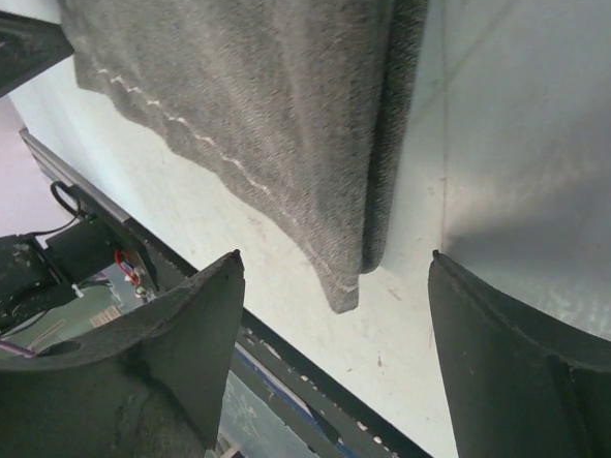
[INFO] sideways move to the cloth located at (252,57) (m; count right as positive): -0.029
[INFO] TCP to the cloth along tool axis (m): 0.061
